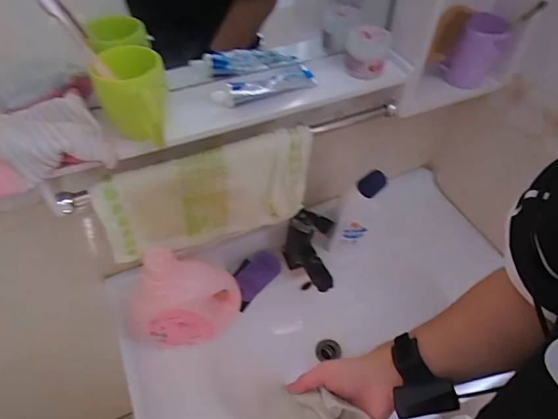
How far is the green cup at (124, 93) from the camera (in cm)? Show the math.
Edges: (131, 45), (131, 140)
True span ≈ 12.0 cm
Span in pixels = 140 - 45 = 95 px
Focal length ≈ 400 px
Distance = focal length * true span / span in pixels = 400 * 12.0 / 95 = 50.5 cm
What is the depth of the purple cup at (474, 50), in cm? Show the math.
Edges: (496, 15), (459, 88)
True span ≈ 14.4 cm
Span in pixels = sqrt((496 - 459)^2 + (88 - 15)^2) = 82 px
Distance = focal length * true span / span in pixels = 400 * 14.4 / 82 = 70.2 cm
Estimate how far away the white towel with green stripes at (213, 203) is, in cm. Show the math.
Edges: (95, 213), (310, 154)
True span ≈ 36.3 cm
Span in pixels = sqrt((310 - 95)^2 + (213 - 154)^2) = 223 px
Distance = focal length * true span / span in pixels = 400 * 36.3 / 223 = 65.1 cm
